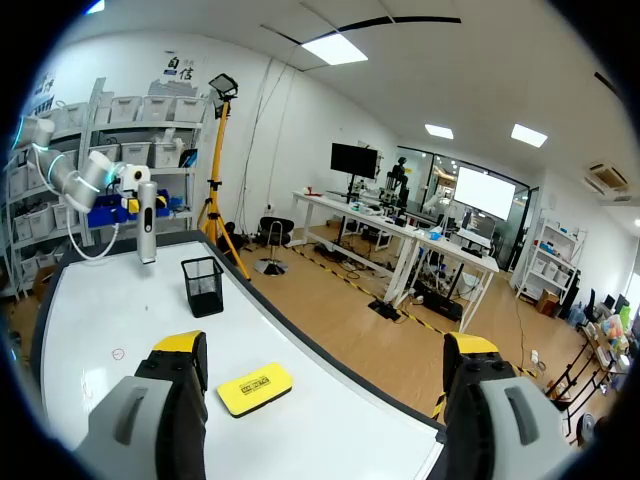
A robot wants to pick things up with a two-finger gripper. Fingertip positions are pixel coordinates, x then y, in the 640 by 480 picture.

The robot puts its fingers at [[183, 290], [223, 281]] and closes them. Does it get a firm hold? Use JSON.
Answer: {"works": true}

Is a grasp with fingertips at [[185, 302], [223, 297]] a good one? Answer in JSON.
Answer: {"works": true}

